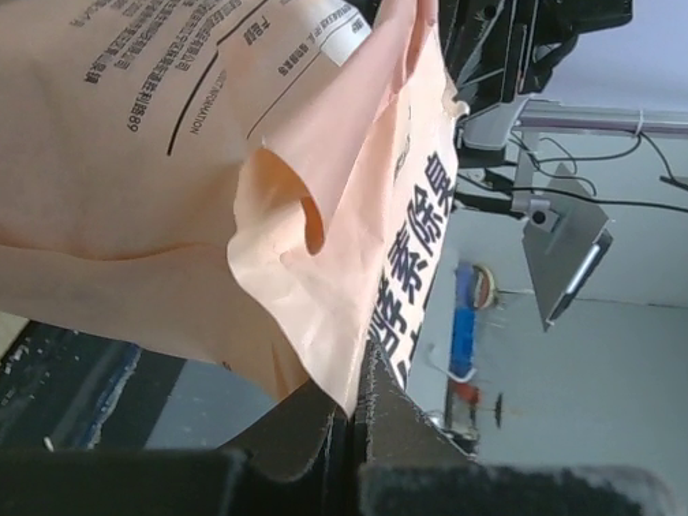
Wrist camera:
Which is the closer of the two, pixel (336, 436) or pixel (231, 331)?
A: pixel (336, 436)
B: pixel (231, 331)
A
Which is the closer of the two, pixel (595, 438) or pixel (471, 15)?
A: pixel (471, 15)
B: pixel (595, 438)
A
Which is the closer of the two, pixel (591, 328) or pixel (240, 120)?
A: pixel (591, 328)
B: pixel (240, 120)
B
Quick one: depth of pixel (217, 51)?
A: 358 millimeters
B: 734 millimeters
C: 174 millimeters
C
